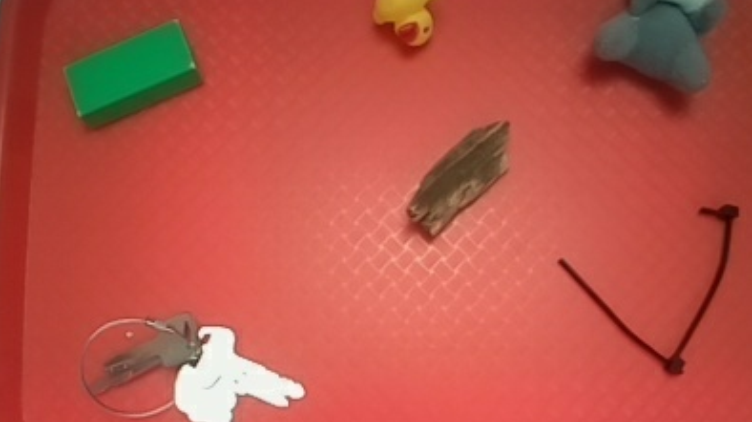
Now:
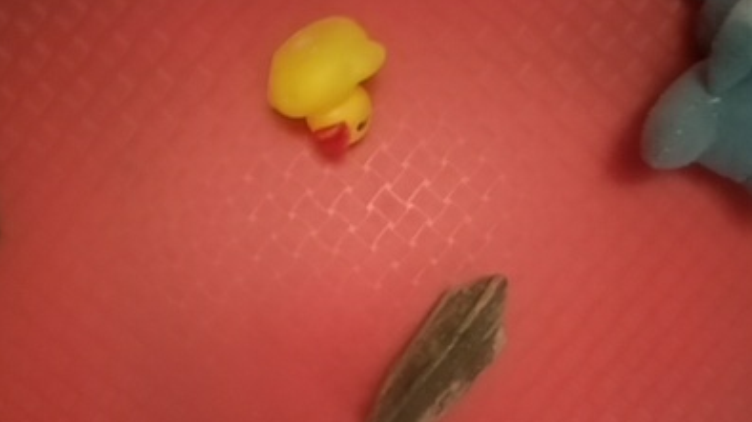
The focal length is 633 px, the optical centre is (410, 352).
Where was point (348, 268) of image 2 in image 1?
[411, 118]
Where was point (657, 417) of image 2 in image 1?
[617, 236]
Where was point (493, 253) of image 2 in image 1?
[503, 117]
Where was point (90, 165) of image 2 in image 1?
[266, 49]
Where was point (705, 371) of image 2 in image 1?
[650, 207]
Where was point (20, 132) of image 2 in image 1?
[228, 29]
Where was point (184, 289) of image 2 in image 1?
[309, 122]
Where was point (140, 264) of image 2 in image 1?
[285, 105]
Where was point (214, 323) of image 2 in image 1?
[324, 143]
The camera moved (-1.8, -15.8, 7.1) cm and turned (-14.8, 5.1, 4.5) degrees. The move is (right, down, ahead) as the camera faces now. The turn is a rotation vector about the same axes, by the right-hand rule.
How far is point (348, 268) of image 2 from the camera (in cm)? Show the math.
In image 1: (411, 118)
Lens distortion: small
With the camera's turn undone = (411, 118) rotated by (14.8, -5.1, -4.5) degrees = (322, -91)
Parallax in y = -91 - 268 = -359 px
Pixels from centre = -91 - 352 = -443 px
Depth = (focal length * move down - pixels from centre * move ahead) / parallax = (633 * (-15.8) - (-443) * 7.1) / (-359) = (-10001.4 - (-3145.3)) / (-359) = -6856.1 / (-359) = 19.1 cm
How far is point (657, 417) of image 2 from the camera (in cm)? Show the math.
In image 1: (617, 236)
Lens distortion: small
With the camera's turn undone = (617, 236) rotated by (14.8, -5.1, -4.5) degrees = (554, 45)
Parallax in y = 45 - 417 = -372 px
Pixels from centre = 45 - 352 = -307 px
Depth = (focal length * move down - pixels from centre * move ahead) / parallax = (633 * (-15.8) - (-307) * 7.1) / (-372) = (-10001.4 - (-2179.7)) / (-372) = -7821.7 / (-372) = 21.0 cm
